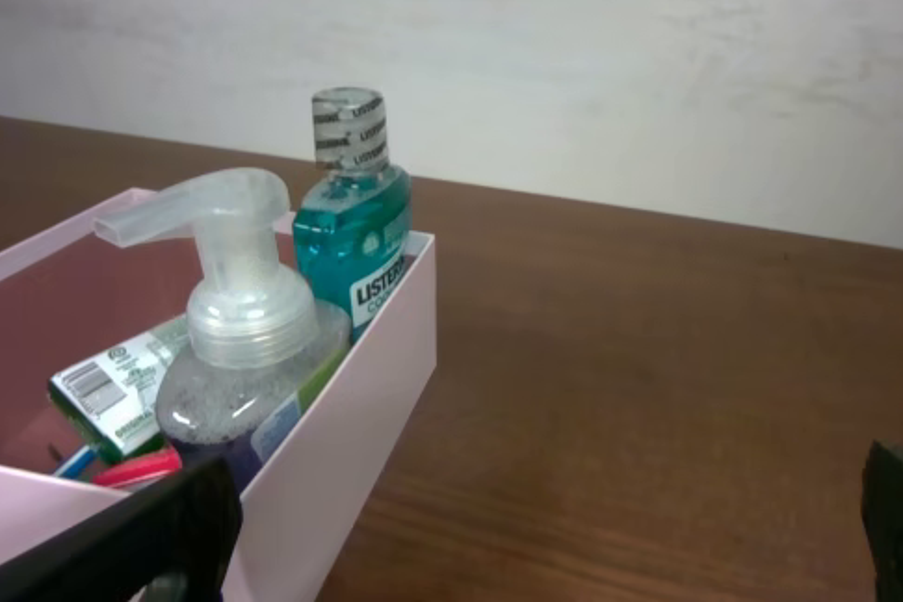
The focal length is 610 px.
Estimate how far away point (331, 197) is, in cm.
26.7
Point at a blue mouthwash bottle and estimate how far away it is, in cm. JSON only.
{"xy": [352, 223], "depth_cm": 26.6}
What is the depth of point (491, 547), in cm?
27.3
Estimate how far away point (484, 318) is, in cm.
43.0
